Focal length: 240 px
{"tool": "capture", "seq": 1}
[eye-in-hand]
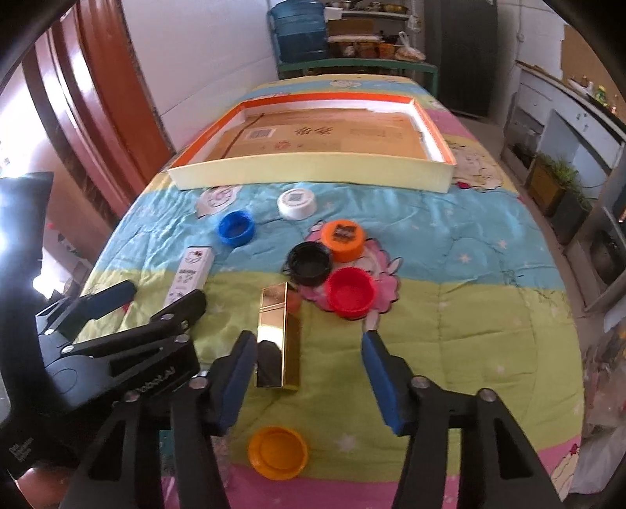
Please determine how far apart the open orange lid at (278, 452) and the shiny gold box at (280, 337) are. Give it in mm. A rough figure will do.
Approximately 65 millimeters.

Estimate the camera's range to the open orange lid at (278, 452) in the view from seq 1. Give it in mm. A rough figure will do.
Approximately 100 millimeters.

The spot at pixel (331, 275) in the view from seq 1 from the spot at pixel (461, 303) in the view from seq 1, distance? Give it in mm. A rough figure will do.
Approximately 91 millimeters.

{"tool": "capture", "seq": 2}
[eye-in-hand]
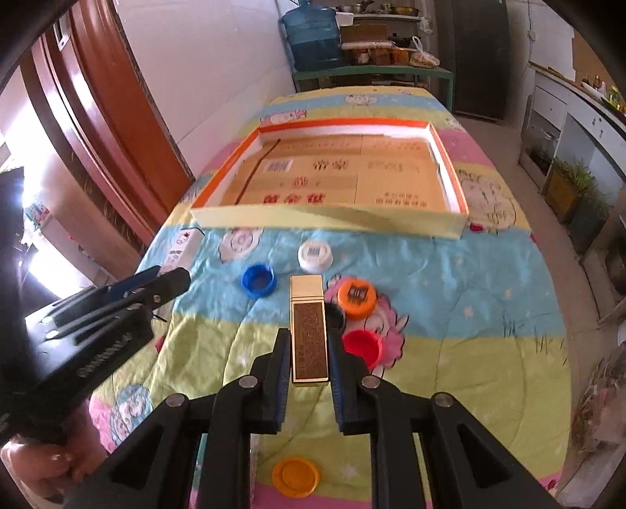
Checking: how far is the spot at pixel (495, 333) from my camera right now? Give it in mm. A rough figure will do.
Approximately 146 millimeters.

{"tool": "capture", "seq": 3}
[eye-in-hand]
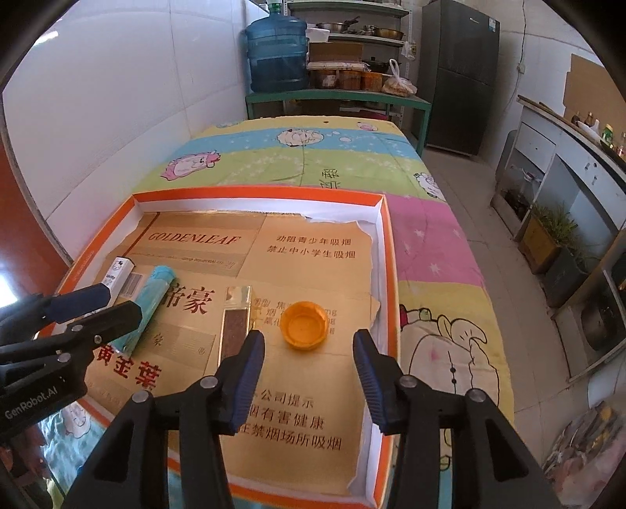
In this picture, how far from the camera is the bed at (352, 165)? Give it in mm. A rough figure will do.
Approximately 312 millimeters.

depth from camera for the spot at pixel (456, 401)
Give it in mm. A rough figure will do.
Approximately 66 millimeters.

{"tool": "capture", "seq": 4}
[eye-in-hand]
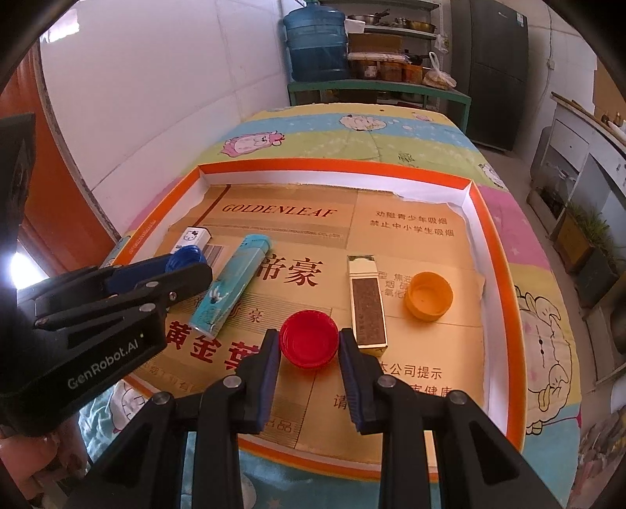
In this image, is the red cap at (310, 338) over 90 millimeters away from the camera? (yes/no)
Yes.

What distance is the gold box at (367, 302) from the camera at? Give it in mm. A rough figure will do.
Approximately 128 millimeters.

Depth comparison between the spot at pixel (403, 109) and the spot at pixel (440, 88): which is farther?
The spot at pixel (440, 88).

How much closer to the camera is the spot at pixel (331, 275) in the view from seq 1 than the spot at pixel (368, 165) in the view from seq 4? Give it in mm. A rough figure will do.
46 millimeters.

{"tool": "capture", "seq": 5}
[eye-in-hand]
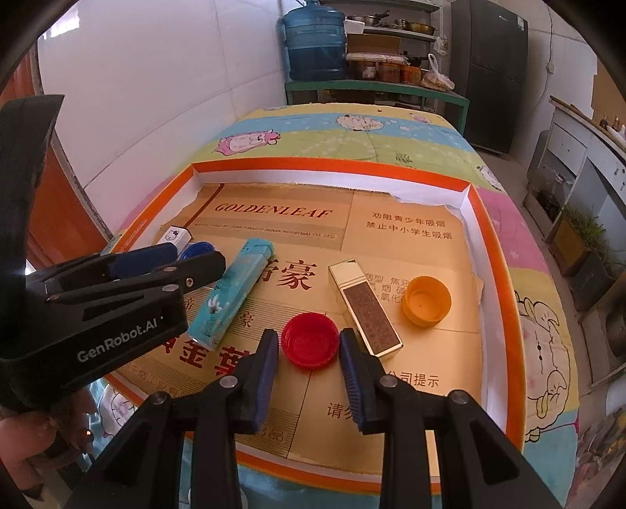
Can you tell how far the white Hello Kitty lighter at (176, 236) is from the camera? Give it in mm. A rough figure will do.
Approximately 180 millimeters.

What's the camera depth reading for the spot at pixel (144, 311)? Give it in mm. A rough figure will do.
Approximately 67 millimeters.

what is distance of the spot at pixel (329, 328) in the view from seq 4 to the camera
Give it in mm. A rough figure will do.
Approximately 119 millimeters.

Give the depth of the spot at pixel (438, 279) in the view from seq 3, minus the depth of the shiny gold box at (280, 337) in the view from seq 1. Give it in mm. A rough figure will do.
56 millimeters.

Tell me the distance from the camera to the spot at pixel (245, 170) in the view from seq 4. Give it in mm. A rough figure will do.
Approximately 239 millimeters.

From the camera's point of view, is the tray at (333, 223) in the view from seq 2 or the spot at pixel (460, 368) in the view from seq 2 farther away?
The tray at (333, 223) in the view from seq 2.

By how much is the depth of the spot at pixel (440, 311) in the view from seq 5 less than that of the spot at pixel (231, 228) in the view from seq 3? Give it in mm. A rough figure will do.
95 millimeters.

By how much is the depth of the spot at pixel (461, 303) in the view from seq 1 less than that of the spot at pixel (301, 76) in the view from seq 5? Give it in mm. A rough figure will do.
653 millimeters.

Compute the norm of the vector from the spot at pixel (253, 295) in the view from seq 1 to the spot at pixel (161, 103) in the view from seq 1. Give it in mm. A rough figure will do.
Approximately 387 millimeters.

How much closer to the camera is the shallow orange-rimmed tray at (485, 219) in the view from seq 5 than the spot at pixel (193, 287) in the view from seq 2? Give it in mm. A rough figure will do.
81 millimeters.

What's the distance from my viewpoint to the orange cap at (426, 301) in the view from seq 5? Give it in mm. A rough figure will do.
Approximately 134 millimeters.

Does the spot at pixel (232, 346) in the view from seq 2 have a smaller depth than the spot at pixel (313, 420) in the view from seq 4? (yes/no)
No.

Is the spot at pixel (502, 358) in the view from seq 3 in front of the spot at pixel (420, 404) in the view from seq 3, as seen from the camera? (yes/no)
No.

